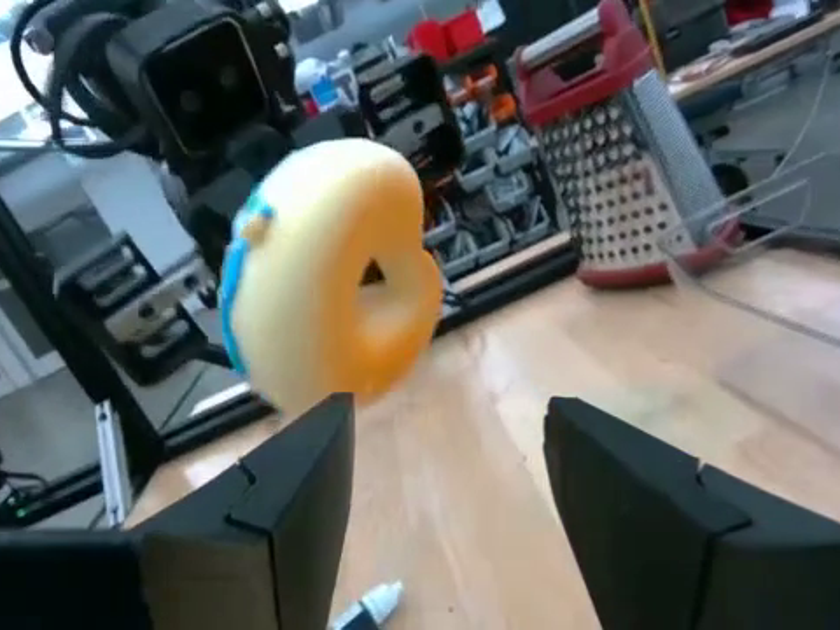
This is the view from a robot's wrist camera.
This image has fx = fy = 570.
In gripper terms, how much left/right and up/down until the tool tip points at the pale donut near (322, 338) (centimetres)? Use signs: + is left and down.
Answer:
(2.8, -0.2)
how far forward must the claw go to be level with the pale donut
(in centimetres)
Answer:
3.4
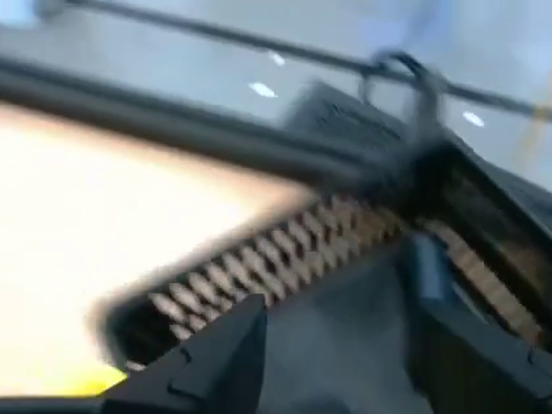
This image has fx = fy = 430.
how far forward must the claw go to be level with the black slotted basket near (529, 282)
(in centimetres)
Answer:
6.1
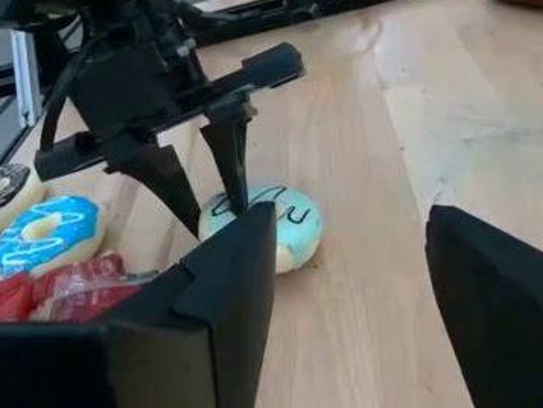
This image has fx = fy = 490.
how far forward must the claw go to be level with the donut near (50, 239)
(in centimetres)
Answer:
22.1
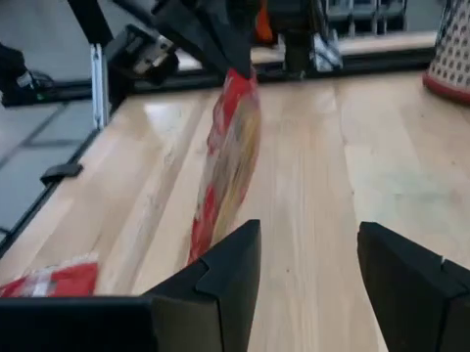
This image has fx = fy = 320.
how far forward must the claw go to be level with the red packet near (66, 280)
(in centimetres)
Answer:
17.6
